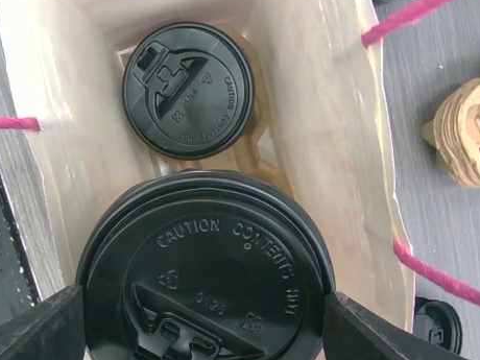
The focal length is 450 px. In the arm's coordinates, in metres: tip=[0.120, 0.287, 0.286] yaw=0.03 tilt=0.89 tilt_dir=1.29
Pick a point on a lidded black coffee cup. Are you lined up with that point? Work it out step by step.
Lidded black coffee cup: at (199, 289)
Spot straight below the gripper: (204, 296)
Gap right in the picture ≈ -0.004 m
Gap up in the picture ≈ 0.003 m
Picture right, in the arm's axes = (cos(yaw), sin(yaw)) = (cos(0.03), sin(0.03)) = (1.000, 0.030)
Picture up, in the arm's axes = (-sin(yaw), cos(yaw)) = (-0.030, 1.000)
Move = gap right × picture right + gap up × picture up = -0.004 × (1.000, 0.030) + 0.003 × (-0.030, 1.000) = (-0.004, 0.003) m
Target = tip + move = (0.120, 0.287) + (-0.004, 0.003) = (0.116, 0.290) m
Distance to move = √((-0.004)² + 0.003²) = 0.005 m
Lined up (within 0.02 m)? 0.005 < 0.02, so yes
